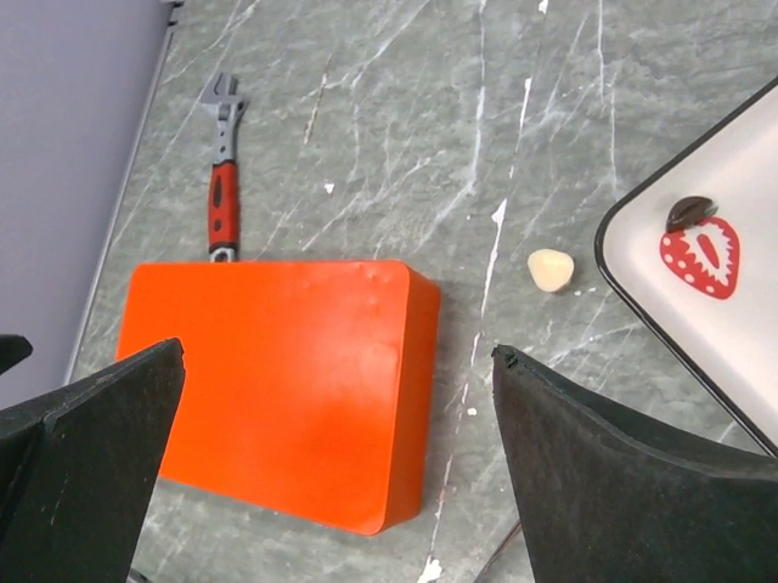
find the forward offset of the chocolate at pixel (693, 209) from the fingertips along the gripper's axis
I need it in inches. -> 7.7
Relative to the hand, does the white strawberry tray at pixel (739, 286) fall on the left or right? -> right
To center the gripper on the chocolate at pixel (693, 209), go left or right? -> right
how much further does the gripper need to advance to be level with the white strawberry tray
I need it in inches. -> 5.7
